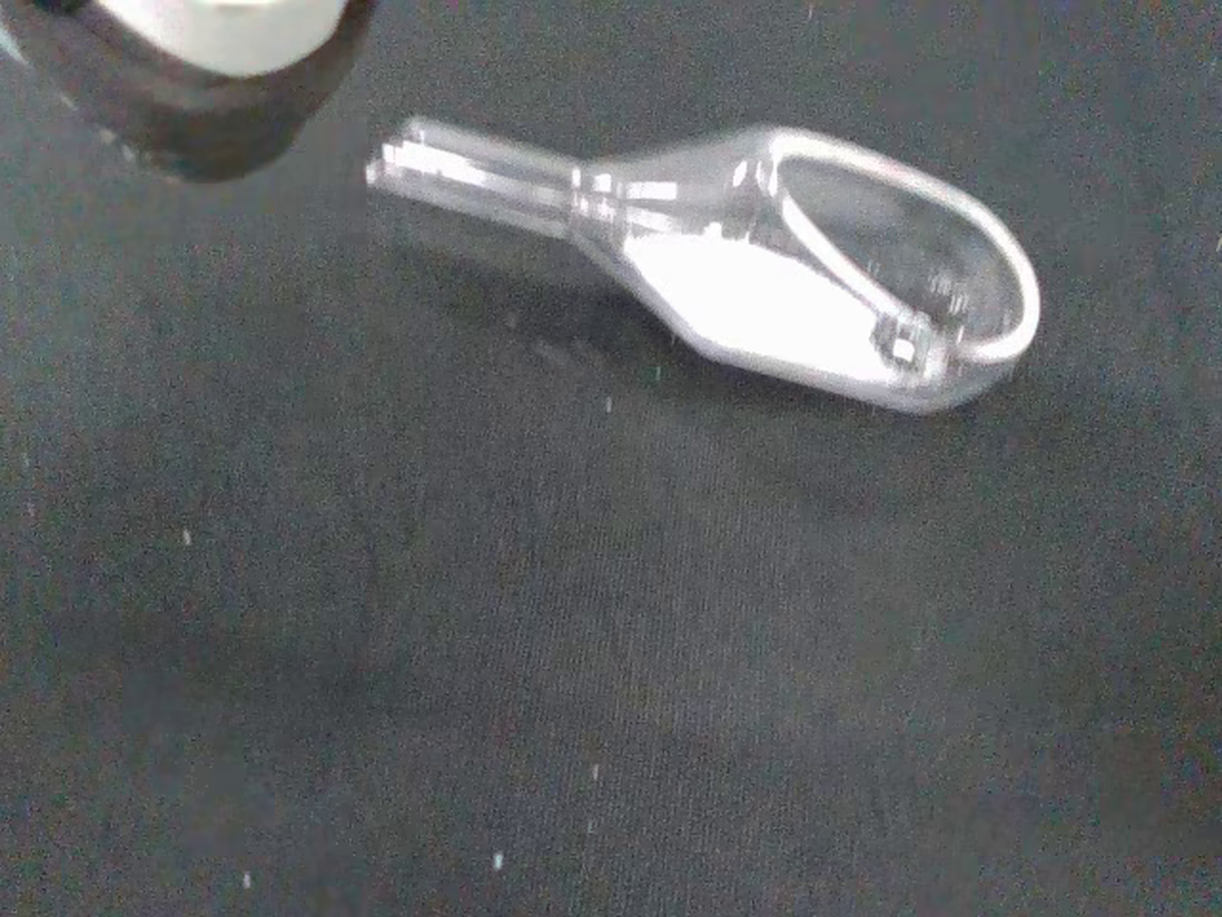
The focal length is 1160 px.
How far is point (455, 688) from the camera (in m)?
0.150
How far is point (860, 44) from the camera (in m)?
0.243
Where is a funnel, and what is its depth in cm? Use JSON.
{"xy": [812, 262], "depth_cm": 17.7}
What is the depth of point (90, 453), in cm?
16.8
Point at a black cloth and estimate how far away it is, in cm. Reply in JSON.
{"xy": [417, 581], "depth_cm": 15.9}
